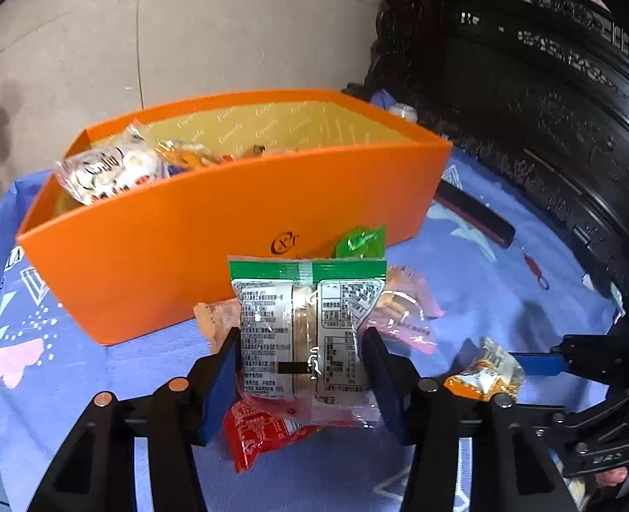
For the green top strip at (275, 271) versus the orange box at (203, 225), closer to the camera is the green top strip.
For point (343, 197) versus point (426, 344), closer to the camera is point (426, 344).
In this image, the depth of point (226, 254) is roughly 16.2 cm.
